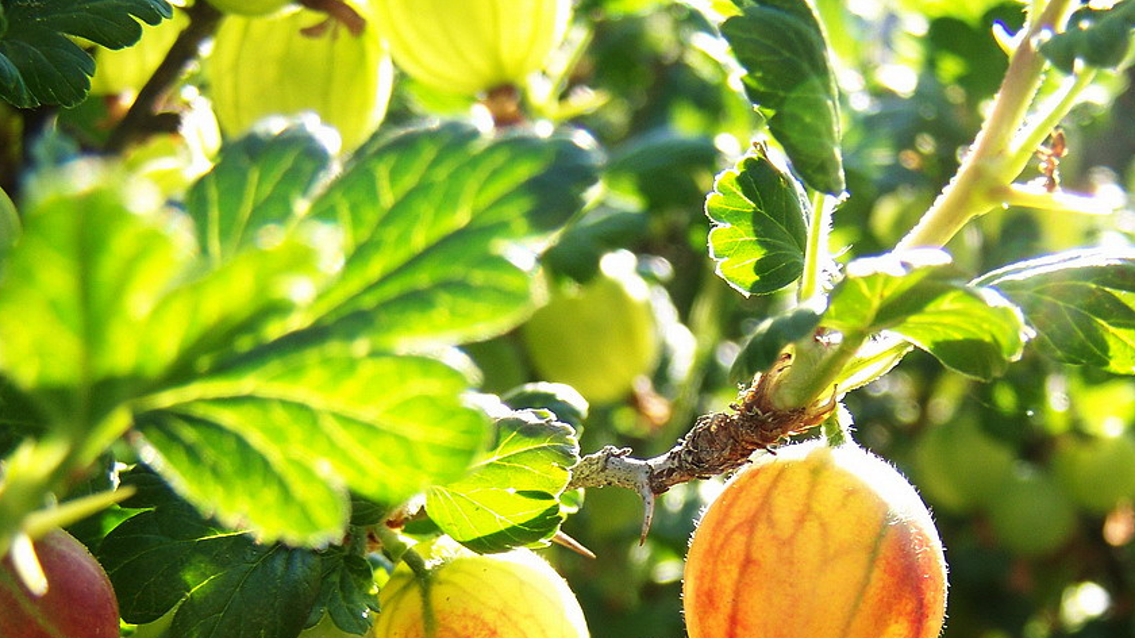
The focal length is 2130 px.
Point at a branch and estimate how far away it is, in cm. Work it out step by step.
Location: (707, 446)
Edges: (569, 487), (835, 394)
Size in pixels = sqrt((835 - 569)**2 + (487 - 394)**2) = 282 px
True size ~ 2.1 cm
Distance = focal length * true size / size in pixels = 2130 * 2.1 / 282 = 15.9 cm
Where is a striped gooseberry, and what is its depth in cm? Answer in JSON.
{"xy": [811, 602], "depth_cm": 14.8}
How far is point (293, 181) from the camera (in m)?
0.120
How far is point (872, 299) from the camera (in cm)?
14.0
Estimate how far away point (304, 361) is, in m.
0.116
